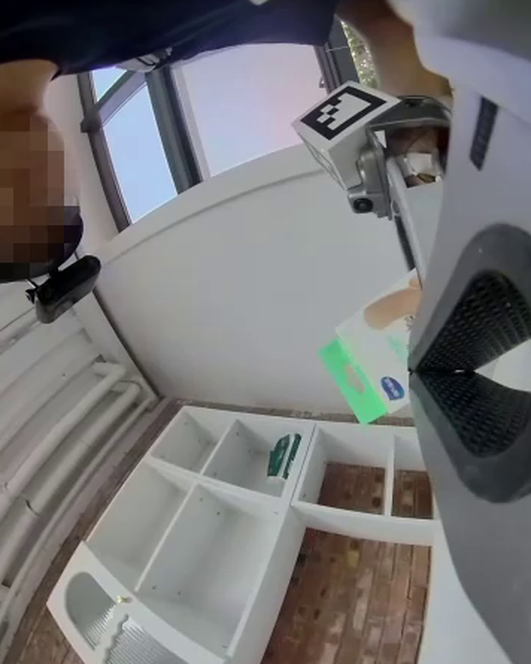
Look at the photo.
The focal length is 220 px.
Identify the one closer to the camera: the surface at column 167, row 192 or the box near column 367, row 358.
the box near column 367, row 358
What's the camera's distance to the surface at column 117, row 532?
59.9 cm
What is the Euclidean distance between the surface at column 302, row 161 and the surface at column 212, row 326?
82.1 cm
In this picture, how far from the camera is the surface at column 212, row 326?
116.8 cm
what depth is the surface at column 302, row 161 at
64.6 cm
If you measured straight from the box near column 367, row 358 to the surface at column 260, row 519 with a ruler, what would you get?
83.9 cm
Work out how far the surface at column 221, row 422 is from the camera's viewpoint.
96.2 cm
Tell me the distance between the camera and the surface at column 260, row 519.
65.6 cm
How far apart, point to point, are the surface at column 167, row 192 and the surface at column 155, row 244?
46.2 cm
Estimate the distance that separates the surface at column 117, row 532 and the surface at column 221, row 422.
64.4 cm
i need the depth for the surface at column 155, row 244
106.0 cm
